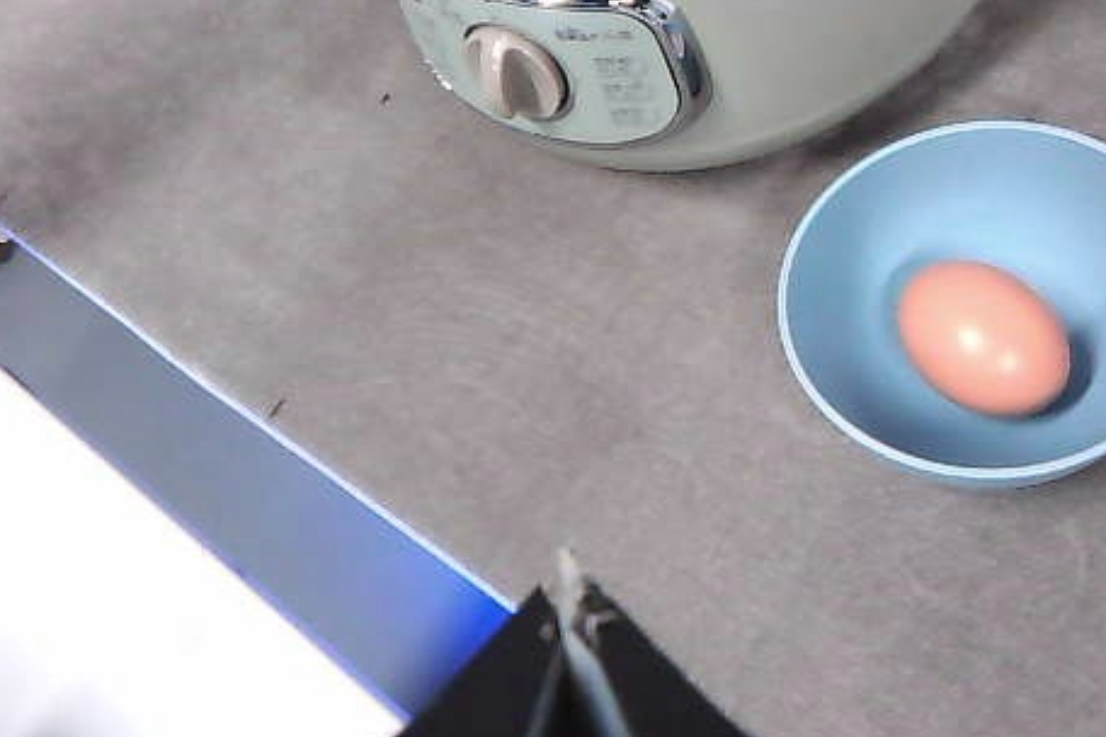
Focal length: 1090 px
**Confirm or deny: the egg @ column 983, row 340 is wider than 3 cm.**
yes

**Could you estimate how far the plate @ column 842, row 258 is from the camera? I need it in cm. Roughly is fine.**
37 cm

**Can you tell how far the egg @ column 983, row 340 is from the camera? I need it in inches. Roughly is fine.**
13 in

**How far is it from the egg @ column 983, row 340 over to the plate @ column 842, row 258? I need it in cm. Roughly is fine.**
5 cm

